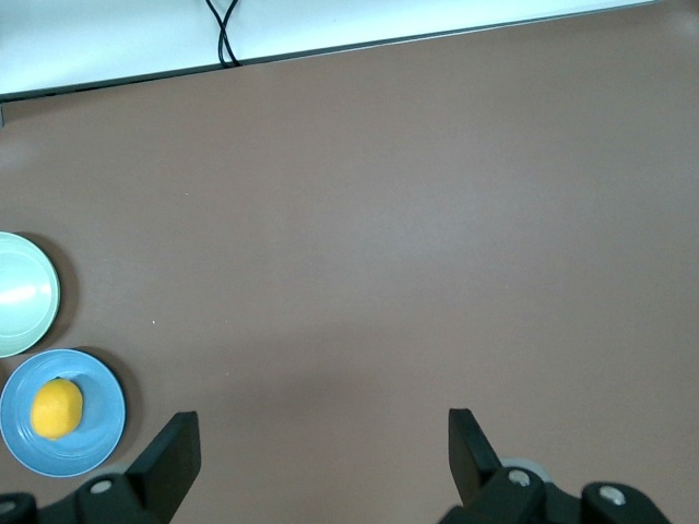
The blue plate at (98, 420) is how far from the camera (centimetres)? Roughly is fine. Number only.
66
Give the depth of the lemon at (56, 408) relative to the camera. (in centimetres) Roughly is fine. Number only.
61
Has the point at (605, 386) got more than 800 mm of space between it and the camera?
Nope
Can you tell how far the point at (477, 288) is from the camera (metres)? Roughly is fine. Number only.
0.65
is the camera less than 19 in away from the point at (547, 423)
Nope
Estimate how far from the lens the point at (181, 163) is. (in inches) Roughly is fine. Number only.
26
